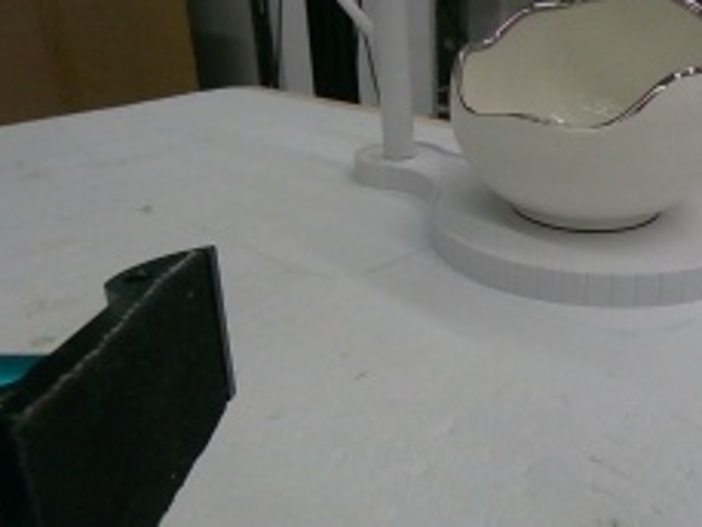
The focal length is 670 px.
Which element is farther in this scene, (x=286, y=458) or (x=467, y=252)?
(x=467, y=252)

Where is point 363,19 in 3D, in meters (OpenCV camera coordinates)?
(0.009, -0.149, 0.409)

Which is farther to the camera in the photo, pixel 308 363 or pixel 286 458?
pixel 308 363

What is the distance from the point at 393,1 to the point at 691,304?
0.241m

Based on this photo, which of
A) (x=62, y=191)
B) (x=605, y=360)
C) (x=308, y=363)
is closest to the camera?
(x=605, y=360)

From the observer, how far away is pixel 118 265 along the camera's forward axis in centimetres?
34.0

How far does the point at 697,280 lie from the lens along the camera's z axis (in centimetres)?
25.2

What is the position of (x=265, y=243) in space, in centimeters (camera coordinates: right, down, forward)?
(-4.1, -1.0, 34.9)

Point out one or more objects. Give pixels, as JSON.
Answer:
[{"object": "bowl", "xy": [599, 111]}]

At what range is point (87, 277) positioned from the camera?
329 mm

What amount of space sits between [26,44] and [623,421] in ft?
6.676

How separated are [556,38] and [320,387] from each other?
8.79 inches

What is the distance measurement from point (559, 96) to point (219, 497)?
26.1cm

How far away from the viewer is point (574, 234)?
0.962 ft

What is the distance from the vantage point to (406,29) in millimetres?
395

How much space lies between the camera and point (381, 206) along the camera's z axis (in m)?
0.386

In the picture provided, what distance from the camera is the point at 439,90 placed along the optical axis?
125.48 inches

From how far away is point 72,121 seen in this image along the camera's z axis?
0.658 metres
